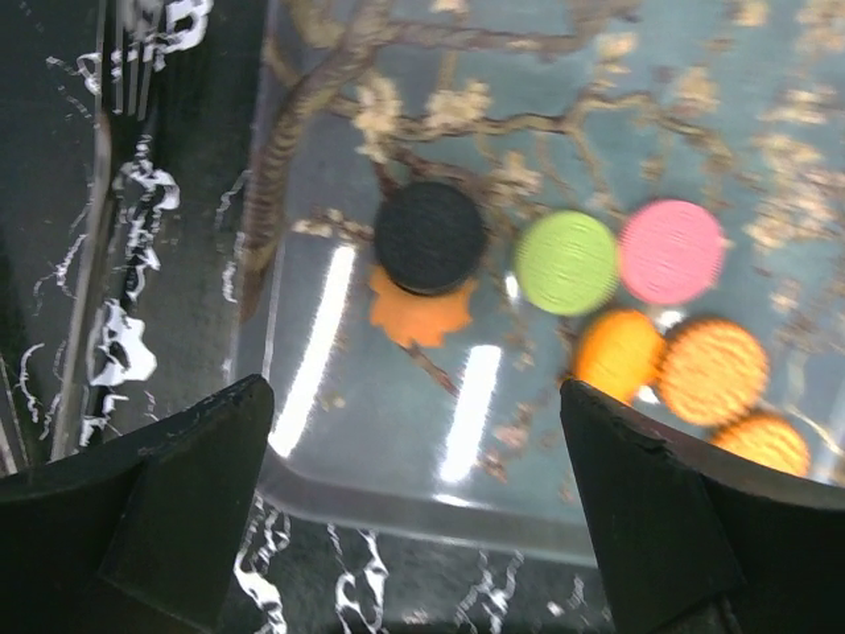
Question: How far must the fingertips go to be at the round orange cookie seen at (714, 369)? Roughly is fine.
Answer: About 15 cm straight-line.

